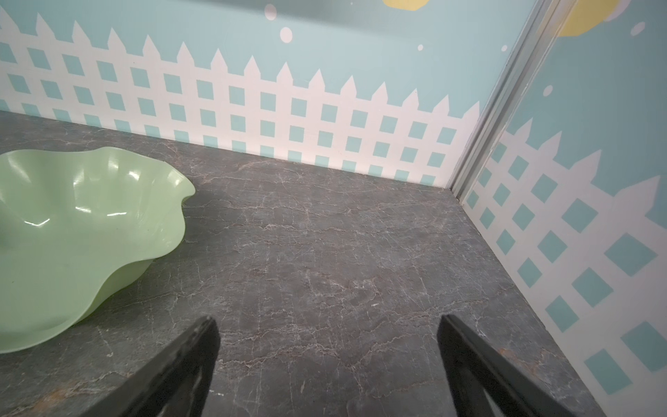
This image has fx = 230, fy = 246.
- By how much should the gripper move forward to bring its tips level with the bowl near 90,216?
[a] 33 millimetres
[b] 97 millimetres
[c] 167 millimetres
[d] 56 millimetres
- [c]
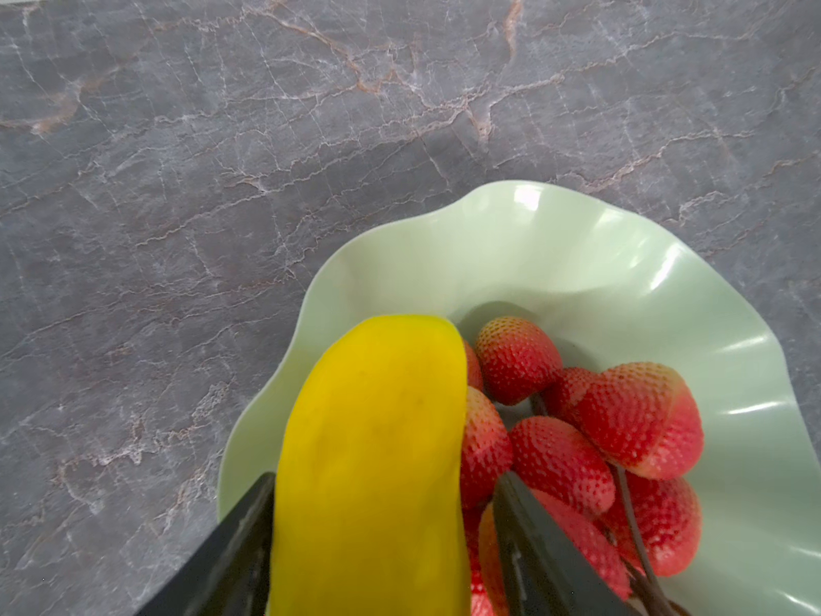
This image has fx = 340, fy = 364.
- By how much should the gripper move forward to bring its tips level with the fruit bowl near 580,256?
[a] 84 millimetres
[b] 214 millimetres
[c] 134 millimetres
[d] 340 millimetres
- [a]
